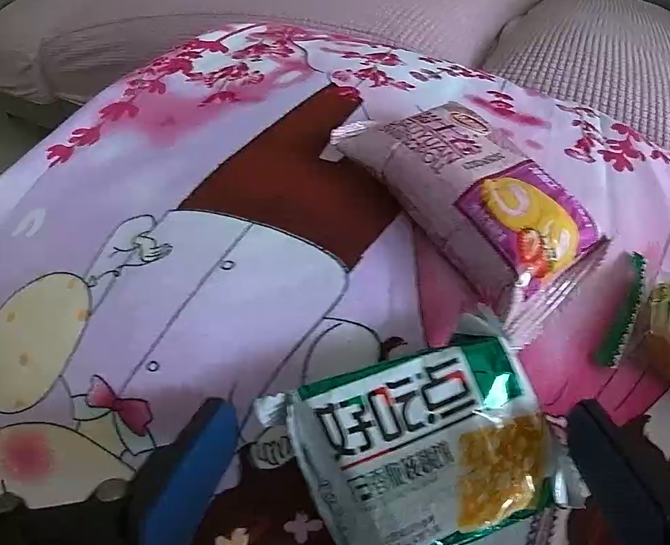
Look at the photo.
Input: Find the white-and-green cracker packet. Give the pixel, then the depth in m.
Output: [420, 452], 0.094 m
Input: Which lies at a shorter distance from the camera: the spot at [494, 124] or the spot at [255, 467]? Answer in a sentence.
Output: Comparing the spot at [494, 124] and the spot at [255, 467], the smaller distance from the camera belongs to the spot at [255, 467].
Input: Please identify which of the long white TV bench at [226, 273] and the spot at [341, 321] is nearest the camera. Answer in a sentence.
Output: I don't see any long white TV bench in this image.
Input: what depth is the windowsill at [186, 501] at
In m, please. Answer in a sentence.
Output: There isn't a windowsill in this view.
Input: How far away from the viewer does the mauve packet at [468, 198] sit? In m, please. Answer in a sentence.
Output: The distance from the camera to the mauve packet at [468, 198] is 0.125 m.
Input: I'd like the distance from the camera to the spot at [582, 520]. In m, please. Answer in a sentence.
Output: The camera's distance to the spot at [582, 520] comes out to 0.096 m.
